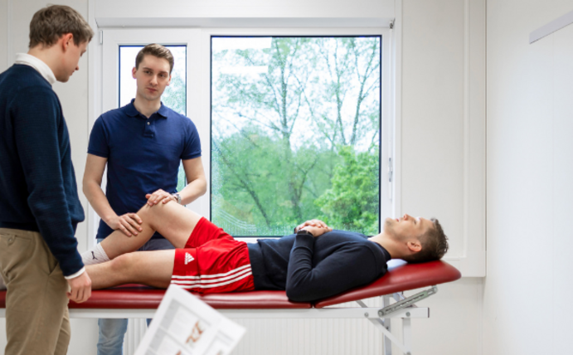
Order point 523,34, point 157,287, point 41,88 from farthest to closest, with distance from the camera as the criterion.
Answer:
point 523,34 > point 157,287 > point 41,88

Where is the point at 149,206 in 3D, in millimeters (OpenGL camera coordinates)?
(-553, -116, -1738)

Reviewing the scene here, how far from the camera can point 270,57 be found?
2.62 m

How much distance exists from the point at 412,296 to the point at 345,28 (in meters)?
1.70

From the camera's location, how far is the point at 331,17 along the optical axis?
96.7 inches

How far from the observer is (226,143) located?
8.62 feet

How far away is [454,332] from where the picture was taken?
2475 mm

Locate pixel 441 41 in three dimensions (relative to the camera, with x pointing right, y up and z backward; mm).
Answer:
(880, 769, -2439)

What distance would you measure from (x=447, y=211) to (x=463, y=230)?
0.46 ft

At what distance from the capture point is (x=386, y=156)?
8.46 ft

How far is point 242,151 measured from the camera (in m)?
2.63

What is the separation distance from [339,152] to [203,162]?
825 millimetres

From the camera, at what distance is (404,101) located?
2.45 m

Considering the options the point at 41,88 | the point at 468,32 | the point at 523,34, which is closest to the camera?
the point at 41,88

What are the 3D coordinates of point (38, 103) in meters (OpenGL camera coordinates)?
(-0.63, 0.19, -1.09)

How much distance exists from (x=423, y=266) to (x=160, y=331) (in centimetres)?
111

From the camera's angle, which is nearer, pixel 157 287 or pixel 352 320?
pixel 157 287

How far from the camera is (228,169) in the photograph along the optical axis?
263 centimetres

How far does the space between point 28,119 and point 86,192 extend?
833 mm

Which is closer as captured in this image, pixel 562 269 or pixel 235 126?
pixel 562 269

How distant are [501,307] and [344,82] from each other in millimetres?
1525

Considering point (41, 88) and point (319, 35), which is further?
point (319, 35)

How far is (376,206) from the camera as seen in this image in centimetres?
264
